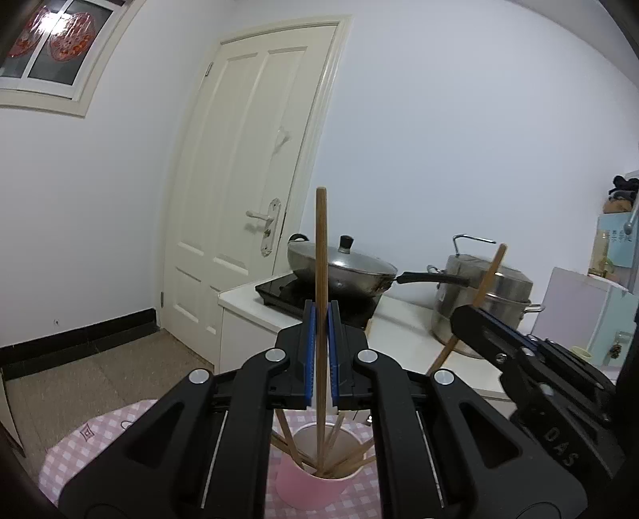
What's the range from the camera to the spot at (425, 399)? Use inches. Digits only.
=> 2.4
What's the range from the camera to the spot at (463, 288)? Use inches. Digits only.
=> 20.7
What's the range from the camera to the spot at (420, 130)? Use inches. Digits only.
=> 32.5
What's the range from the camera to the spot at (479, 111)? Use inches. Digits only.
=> 28.9
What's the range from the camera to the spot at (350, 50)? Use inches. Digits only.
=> 34.7
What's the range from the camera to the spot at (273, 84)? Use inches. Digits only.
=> 40.2
